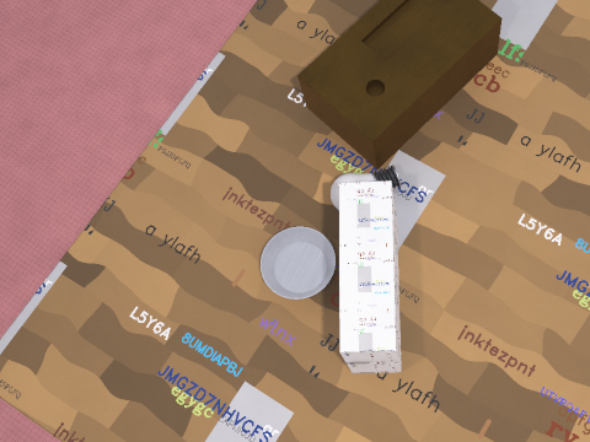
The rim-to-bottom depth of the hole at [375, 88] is 0.012 m.
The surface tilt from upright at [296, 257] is 90 deg.
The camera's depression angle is 68 deg.
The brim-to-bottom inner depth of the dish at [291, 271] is 0.019 m.
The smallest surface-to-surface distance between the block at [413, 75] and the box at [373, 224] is 0.064 m.
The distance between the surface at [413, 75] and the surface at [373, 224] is 0.194 m.
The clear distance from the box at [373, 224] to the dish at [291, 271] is 0.015 m.
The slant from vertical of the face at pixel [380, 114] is 90 deg.
